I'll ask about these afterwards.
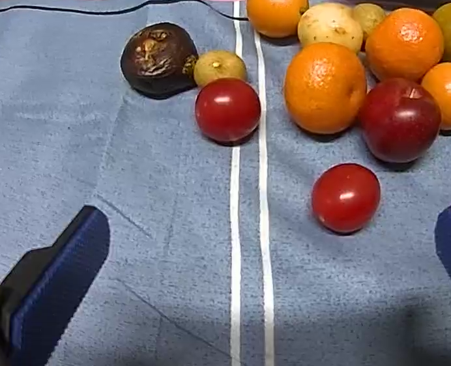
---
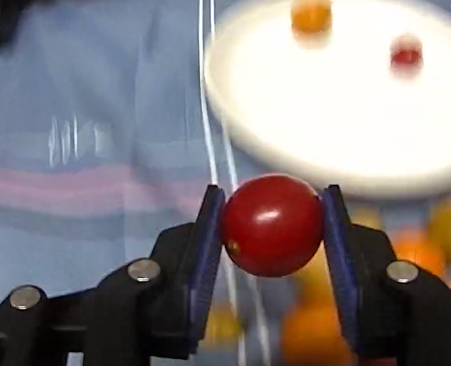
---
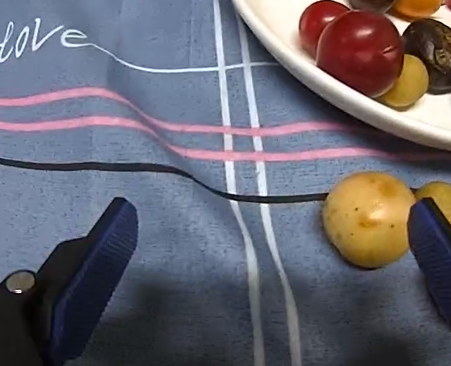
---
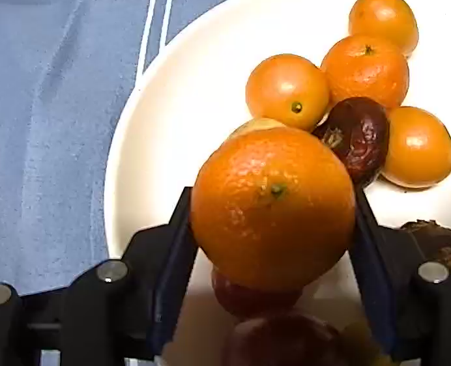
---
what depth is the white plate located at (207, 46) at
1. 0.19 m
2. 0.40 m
1
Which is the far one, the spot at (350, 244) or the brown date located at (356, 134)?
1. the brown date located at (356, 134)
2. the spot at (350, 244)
1
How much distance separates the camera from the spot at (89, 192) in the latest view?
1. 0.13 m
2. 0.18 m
2
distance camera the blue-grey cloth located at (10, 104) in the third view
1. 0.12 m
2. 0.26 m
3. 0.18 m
3
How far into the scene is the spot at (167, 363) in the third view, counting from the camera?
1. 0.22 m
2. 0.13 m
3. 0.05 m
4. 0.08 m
2
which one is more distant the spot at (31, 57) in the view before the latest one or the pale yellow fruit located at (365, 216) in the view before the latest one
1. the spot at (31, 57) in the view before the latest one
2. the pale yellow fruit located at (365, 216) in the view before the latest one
1
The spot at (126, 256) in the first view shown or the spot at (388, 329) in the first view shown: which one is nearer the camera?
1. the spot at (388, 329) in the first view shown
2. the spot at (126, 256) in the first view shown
1
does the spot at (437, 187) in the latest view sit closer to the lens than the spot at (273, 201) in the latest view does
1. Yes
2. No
2
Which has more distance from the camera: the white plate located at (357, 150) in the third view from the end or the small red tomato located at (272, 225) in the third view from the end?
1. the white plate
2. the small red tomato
1
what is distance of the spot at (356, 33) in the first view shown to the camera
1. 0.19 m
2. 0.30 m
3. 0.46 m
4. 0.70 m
1
